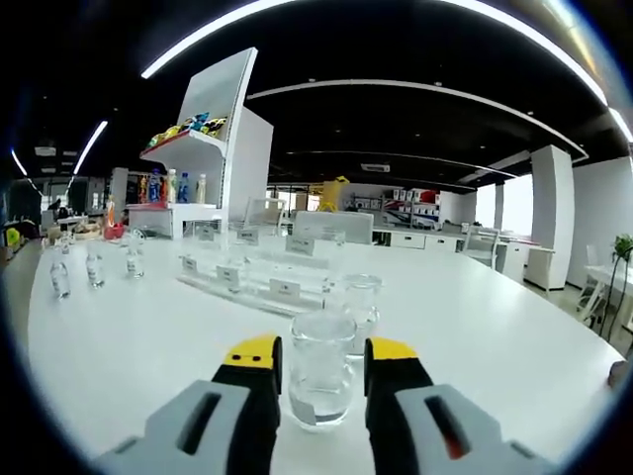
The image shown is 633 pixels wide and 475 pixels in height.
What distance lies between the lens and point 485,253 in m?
1.90

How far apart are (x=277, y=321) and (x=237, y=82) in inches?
55.70

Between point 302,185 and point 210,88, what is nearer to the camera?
point 210,88

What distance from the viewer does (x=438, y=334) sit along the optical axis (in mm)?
238

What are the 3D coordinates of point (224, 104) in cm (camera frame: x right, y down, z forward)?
(-64.2, -85.9, 102.5)

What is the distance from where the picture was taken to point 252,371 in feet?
0.23

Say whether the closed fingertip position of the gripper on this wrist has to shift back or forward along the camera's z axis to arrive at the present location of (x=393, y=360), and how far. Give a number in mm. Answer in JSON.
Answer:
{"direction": "back", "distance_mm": 51}

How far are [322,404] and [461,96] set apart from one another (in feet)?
11.09

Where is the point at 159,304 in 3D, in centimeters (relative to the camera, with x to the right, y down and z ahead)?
(-26.5, 10.7, 24.7)

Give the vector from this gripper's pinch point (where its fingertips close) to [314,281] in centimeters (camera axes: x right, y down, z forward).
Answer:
(-2.6, 0.9, 17.7)

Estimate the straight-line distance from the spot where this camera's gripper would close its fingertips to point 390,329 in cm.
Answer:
17.6

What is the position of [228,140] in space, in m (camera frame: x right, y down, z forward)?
(-0.557, -0.575, 1.036)

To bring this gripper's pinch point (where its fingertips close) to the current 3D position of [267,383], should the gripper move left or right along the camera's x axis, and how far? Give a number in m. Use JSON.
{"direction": "left", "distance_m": 0.034}

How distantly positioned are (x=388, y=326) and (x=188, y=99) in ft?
6.38

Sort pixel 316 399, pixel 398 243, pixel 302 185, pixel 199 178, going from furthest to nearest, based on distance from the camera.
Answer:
1. pixel 302 185
2. pixel 398 243
3. pixel 199 178
4. pixel 316 399

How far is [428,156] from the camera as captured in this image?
434.1 centimetres

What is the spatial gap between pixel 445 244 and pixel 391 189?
12.820ft

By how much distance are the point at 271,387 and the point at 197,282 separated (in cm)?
36.3

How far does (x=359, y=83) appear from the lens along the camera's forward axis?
220.0 cm

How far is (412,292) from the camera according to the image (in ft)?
1.35

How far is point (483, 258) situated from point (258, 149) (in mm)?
3719

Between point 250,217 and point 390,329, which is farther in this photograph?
point 250,217

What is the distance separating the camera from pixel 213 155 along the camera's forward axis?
1.04 m

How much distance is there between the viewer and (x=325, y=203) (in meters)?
2.62

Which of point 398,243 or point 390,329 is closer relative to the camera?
point 390,329

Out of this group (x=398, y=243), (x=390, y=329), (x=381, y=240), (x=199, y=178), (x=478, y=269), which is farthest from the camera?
(x=381, y=240)

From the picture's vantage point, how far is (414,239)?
220.0 cm
